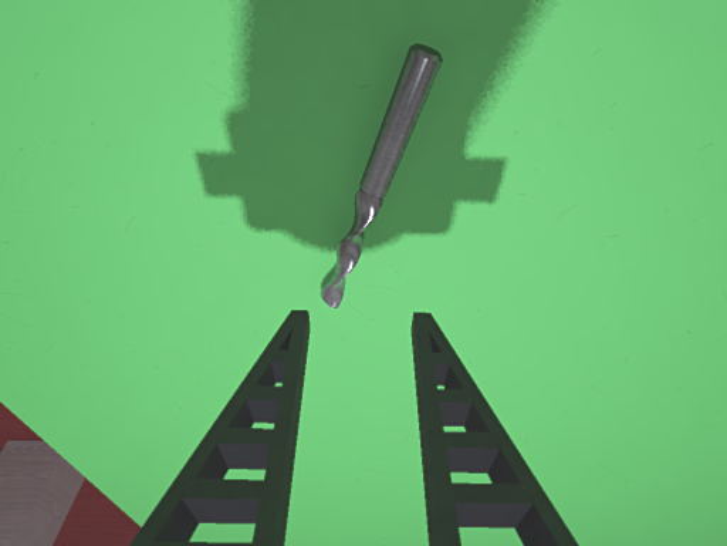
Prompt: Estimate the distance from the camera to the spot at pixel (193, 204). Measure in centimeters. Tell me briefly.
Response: The depth is 18.5 centimetres.

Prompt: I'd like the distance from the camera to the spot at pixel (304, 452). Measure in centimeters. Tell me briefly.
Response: Approximately 33.9 centimetres.

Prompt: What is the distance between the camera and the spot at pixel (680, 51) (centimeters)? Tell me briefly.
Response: It's roughly 14.2 centimetres from the lens.

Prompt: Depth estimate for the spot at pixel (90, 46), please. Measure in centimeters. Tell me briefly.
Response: It's 14.3 centimetres away.

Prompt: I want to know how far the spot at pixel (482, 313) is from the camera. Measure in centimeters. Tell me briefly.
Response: Somewhere near 22.8 centimetres.

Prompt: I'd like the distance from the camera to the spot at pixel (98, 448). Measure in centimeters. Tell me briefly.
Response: It's about 33.9 centimetres away.

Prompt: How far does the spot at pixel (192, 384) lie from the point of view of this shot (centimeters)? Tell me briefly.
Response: The depth is 27.7 centimetres.

